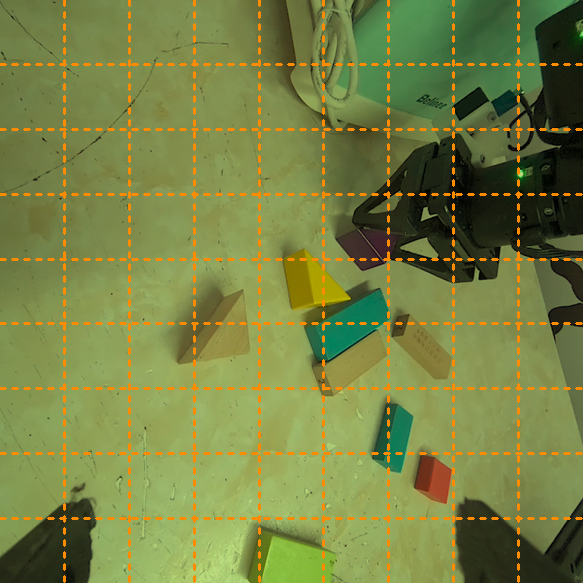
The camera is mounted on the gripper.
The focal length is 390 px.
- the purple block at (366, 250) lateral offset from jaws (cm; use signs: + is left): -9.0
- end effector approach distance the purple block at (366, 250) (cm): 27.0
